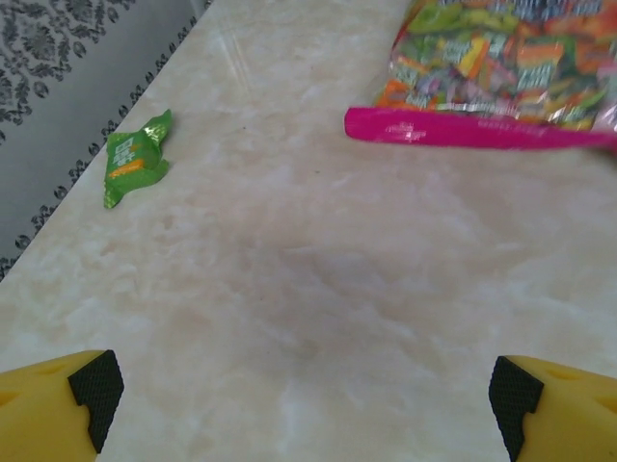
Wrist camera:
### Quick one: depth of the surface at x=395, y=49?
29.7 cm

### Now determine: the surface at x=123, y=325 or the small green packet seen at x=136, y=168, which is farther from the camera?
the small green packet seen at x=136, y=168

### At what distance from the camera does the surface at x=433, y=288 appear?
22.8 cm

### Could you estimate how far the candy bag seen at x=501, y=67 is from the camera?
25.6 cm

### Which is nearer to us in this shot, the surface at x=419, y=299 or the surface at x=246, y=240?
the surface at x=419, y=299

